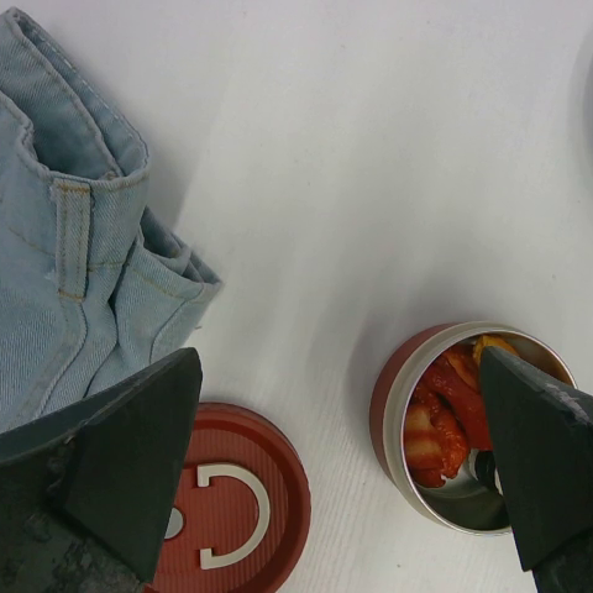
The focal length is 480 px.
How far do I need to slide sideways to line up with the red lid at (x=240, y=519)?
left by 5.4 centimeters
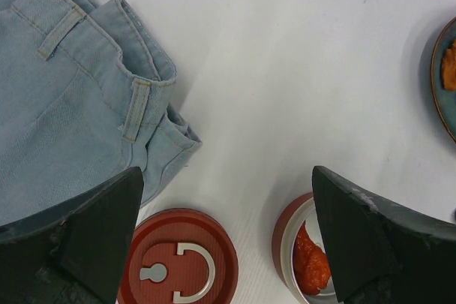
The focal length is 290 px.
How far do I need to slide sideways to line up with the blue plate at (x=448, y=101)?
right by 26.9 centimeters
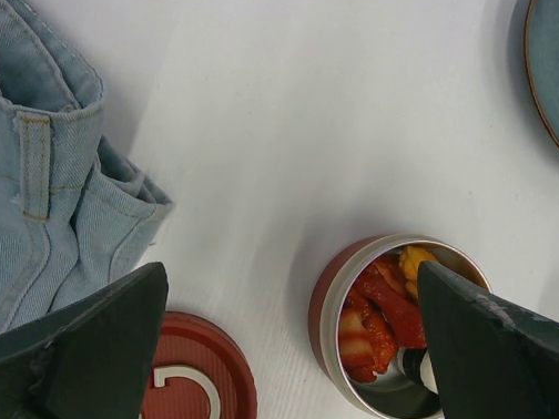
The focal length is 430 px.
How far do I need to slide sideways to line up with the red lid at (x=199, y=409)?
left by 5.6 centimeters
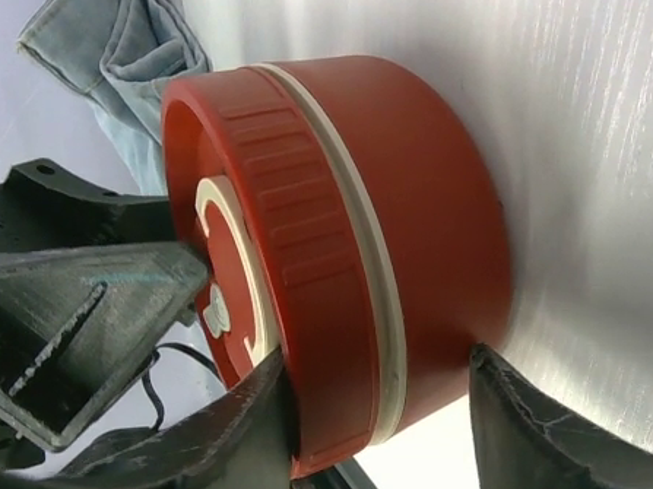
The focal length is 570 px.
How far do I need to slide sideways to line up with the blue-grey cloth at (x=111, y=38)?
left by 15.9 centimeters
